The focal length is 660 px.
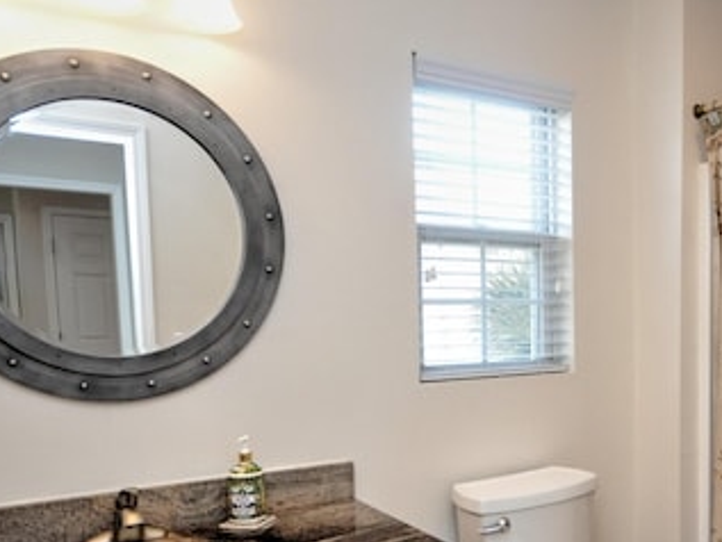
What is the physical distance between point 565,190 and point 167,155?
4.01 ft

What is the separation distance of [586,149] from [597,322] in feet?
1.93

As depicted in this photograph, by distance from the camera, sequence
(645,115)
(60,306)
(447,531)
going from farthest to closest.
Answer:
1. (645,115)
2. (447,531)
3. (60,306)

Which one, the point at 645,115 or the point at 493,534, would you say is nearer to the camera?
the point at 493,534

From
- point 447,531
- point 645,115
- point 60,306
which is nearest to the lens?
point 60,306

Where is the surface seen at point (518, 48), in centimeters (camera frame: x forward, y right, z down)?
(211, 50, -68)

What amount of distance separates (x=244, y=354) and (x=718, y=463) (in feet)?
5.04

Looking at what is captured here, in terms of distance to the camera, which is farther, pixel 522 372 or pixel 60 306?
pixel 522 372

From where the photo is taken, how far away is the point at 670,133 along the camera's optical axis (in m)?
2.12

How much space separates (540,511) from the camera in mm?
1745

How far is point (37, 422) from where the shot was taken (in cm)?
153

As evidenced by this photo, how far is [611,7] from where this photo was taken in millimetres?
2278

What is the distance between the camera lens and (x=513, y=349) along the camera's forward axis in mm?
2075

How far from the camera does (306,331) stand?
5.79 feet

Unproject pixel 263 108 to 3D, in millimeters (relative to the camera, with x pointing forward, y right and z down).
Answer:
(1779, -224, -392)

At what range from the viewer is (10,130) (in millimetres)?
1570

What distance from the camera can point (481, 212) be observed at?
2055 mm

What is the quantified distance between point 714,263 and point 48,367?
191cm

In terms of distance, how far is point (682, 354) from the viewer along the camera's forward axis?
6.65 ft

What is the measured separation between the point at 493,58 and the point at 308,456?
1.30 m

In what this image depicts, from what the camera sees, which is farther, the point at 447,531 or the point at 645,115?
the point at 645,115

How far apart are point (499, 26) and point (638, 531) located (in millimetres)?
1769

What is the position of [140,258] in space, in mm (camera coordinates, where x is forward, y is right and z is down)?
(1649, -490, -16)
